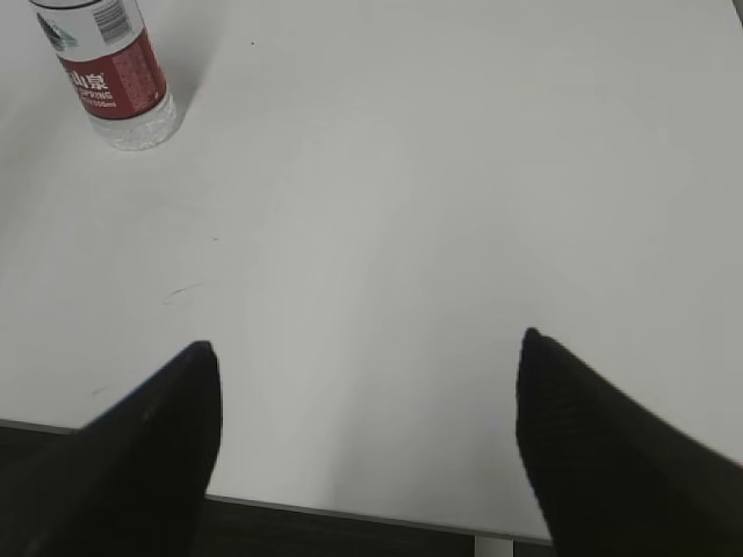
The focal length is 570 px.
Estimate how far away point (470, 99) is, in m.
0.48
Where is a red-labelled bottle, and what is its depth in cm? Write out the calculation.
Location: (110, 70)
Edge pixels: (71, 82), (153, 48)
Apparent size = sqrt((153 - 71)^2 + (82 - 48)^2) = 89 px
Physical size ≈ 5.8 cm
Distance = focal length * physical size / apparent size = 570 * 5.8 / 89 = 37.1 cm
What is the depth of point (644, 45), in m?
0.52
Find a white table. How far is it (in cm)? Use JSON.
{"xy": [440, 185], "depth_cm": 42.7}
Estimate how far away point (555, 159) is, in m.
0.44
